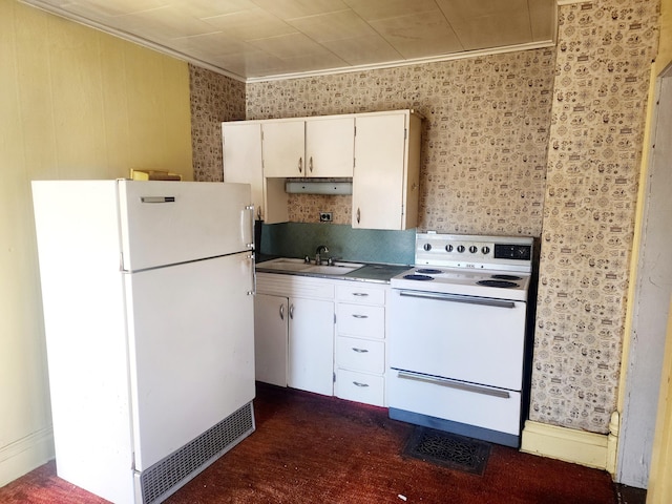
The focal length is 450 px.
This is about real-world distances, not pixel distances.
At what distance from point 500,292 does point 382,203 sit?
3.23 ft

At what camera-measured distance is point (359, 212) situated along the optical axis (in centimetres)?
307

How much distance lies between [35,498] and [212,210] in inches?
61.6

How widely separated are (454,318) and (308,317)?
3.26ft

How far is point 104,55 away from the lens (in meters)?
2.50

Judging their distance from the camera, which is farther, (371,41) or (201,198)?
(371,41)

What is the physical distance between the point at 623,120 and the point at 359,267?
1843 millimetres

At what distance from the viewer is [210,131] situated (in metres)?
3.34

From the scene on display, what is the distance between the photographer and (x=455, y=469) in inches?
91.0

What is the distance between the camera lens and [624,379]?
2.20 m

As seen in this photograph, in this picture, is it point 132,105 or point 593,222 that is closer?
point 593,222

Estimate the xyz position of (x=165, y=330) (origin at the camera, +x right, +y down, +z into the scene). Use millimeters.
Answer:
(-776, 356, 2049)

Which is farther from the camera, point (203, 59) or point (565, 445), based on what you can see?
point (203, 59)

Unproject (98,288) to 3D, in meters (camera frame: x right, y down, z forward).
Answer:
(-1.03, 0.16, 1.95)

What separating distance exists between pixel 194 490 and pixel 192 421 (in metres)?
0.31

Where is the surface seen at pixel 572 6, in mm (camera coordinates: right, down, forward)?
(1122, -1161, 2135)

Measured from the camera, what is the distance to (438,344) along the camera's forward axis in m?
2.58

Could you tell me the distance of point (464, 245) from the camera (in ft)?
9.87

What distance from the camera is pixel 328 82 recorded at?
3379 mm

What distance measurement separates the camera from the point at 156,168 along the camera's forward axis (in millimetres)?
2889

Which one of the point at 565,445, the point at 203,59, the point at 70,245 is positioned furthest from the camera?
the point at 203,59

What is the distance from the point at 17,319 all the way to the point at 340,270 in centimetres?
197

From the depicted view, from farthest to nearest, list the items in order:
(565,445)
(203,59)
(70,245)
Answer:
(203,59) → (565,445) → (70,245)
